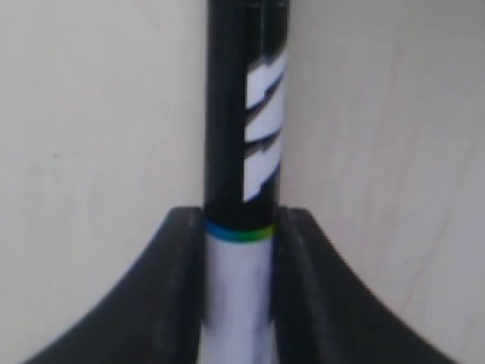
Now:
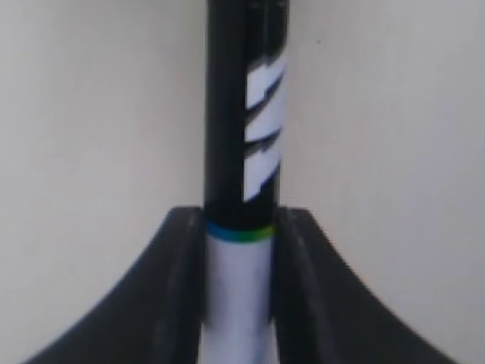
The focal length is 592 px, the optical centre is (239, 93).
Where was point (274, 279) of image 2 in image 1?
on the gripper
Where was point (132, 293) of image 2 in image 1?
on the gripper
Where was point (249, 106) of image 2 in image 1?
moved
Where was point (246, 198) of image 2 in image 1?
moved
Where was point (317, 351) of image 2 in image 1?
on the gripper
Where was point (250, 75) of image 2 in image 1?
moved
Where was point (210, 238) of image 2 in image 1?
moved
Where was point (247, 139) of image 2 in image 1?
moved
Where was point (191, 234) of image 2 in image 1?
on the gripper
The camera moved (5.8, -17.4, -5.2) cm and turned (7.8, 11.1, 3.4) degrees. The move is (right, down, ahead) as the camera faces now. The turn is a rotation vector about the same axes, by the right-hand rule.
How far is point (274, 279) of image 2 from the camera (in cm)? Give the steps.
In image 1: it moves with the camera, so can't triangulate
Depth ≈ 10.8 cm
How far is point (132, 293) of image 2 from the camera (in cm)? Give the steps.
In image 1: it moves with the camera, so can't triangulate
Depth ≈ 8.3 cm
